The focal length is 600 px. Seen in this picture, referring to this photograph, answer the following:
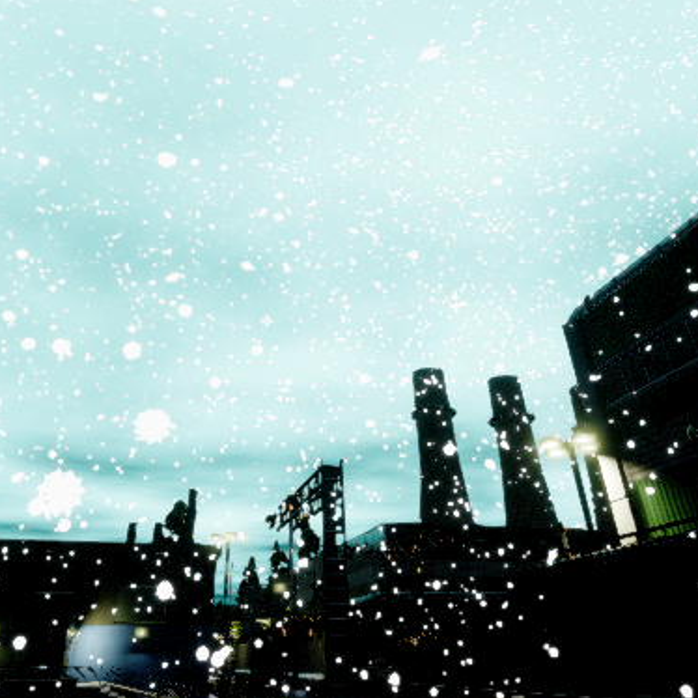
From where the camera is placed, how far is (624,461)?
24031 millimetres

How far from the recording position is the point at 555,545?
49694mm

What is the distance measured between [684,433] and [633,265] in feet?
23.3

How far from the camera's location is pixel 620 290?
2454 centimetres

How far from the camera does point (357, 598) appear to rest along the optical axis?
46.8m

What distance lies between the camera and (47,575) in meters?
46.6

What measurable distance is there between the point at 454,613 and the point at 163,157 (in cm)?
4549

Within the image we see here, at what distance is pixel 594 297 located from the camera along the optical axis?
88.6 ft

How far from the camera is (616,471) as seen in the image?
24.1 meters

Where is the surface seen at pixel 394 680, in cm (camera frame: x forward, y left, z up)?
(967, -62, -483)

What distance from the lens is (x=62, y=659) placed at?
3816cm

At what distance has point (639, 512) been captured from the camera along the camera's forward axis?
23266mm

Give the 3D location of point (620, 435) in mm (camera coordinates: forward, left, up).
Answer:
(24261, -10255, -3054)

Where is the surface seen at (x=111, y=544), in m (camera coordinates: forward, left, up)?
(48.27, 19.06, -14.99)

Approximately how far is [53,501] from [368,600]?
44599mm
